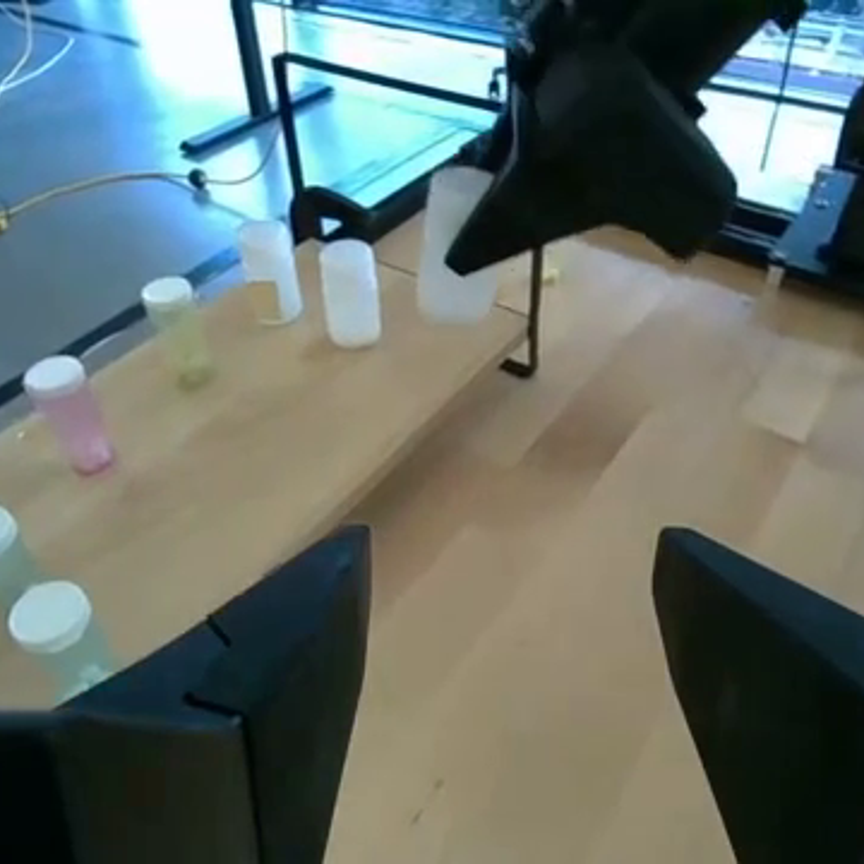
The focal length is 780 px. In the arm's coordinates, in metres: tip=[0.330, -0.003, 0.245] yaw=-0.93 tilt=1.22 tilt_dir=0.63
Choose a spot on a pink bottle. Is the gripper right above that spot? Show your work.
Pink bottle: at (58, 387)
Where the gripper would land: below the image
Gap right in the image: about -0.192 m
Gap up in the image: about 0.232 m
Image right, in the arm's axes = (cos(yaw), sin(yaw)) = (cos(-0.93), sin(-0.93)) = (0.598, -0.802)
Image up, in the arm's axes = (-sin(yaw), cos(yaw)) = (0.802, 0.598)
Move = gap right * image right + gap up * image up = -0.192 * (0.598, -0.802) + 0.232 * (0.802, 0.598) = (0.071, 0.293) m
New position = tip + move = (0.330, -0.003) + (0.071, 0.293) = (0.401, 0.290) m
Distance to move = sqrt(0.071^2 + 0.293^2) = 0.301 m
Lined up (within 0.02 m)? 0.301 >= 0.02, so no
